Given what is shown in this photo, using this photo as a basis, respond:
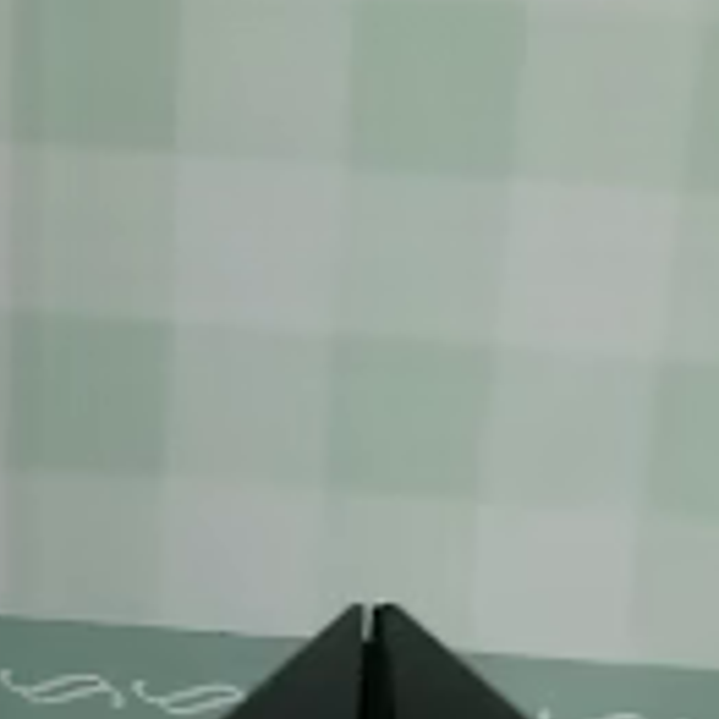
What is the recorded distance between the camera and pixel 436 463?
12.61 inches

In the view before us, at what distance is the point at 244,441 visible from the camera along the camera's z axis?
0.320m

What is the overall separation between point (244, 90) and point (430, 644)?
6.71 inches

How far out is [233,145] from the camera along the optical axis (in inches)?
12.03

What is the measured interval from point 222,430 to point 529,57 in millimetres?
119

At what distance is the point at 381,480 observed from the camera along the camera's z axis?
1.055 ft

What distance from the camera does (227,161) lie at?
1.005ft

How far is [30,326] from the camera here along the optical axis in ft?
1.035

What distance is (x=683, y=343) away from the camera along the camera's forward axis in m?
0.313

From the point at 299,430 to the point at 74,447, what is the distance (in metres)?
0.058

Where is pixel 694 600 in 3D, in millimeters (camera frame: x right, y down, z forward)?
(87, 63, 326)

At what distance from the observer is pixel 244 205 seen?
30.8cm

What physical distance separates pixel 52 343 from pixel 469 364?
10.5 centimetres

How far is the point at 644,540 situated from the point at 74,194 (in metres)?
0.168

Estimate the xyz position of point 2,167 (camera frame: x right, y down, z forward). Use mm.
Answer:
(-87, -47, 308)

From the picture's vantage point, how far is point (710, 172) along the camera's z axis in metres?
0.304

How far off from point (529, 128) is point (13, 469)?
15.5cm

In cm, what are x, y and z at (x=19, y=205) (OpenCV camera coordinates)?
(-8.3, -3.8, 30.9)
